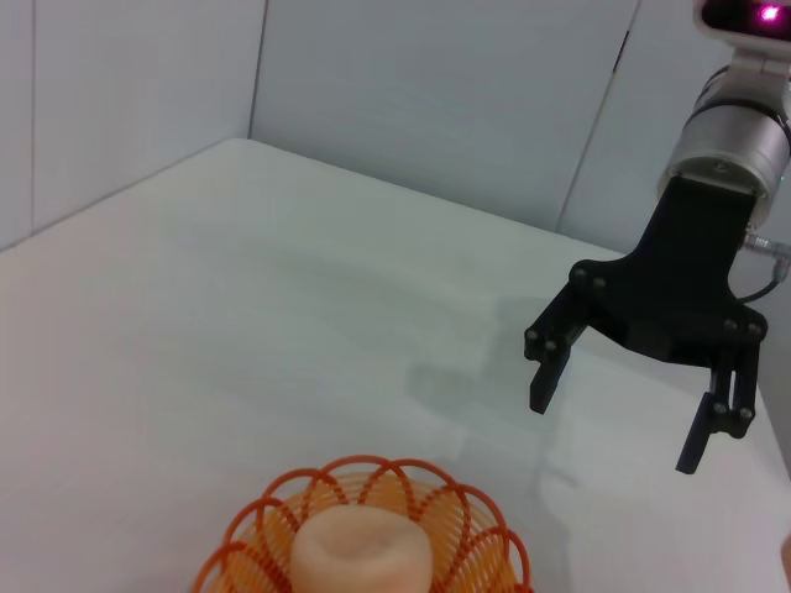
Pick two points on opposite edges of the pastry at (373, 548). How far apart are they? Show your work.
Actual size ≈ 6.1 cm
Endpoints: (292, 548), (430, 548)
Apparent size = 430 - 292 = 138 px
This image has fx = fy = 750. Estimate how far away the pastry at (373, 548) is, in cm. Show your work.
Depth = focal length · actual size / apparent size = 750 · 6.1 / 138 = 33.2 cm
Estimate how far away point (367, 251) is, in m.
0.703
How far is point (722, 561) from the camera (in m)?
0.448
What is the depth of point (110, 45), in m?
0.591
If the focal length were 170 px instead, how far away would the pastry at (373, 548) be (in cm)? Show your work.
Depth = focal length · actual size / apparent size = 170 · 6.1 / 138 = 7.5 cm
